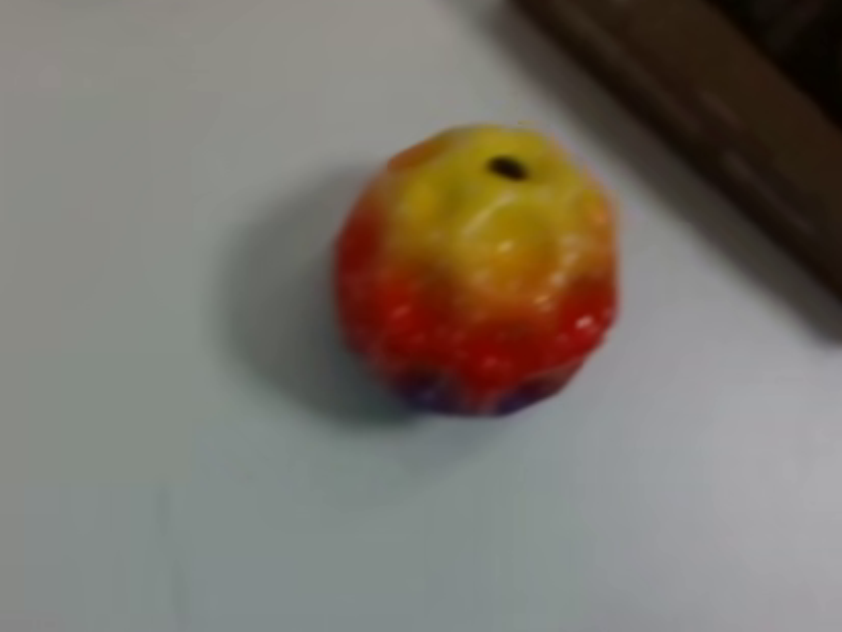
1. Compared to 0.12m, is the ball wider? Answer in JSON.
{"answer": false}
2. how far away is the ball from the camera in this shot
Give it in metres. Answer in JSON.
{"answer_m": 0.269}
